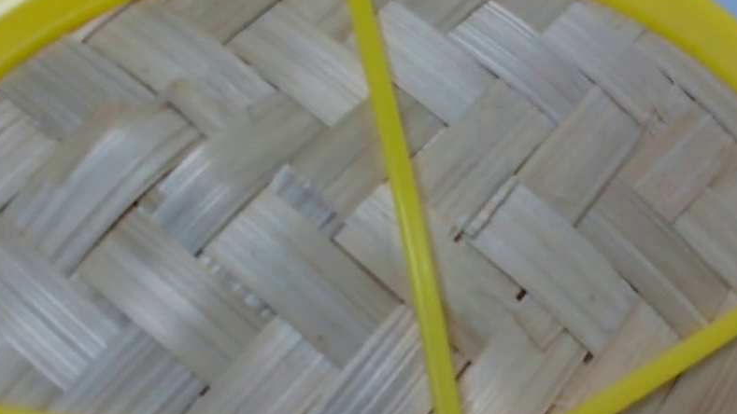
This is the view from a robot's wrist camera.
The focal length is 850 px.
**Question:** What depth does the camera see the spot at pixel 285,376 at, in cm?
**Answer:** 11.1 cm

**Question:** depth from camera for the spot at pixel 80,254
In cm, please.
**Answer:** 11.7 cm

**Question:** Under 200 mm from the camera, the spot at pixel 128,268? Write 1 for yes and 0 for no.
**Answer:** 1

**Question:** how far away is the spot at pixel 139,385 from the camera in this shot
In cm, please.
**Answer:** 11.0 cm

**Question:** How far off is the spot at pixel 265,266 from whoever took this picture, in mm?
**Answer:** 115 mm

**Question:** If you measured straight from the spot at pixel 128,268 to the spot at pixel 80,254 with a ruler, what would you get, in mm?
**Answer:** 7 mm

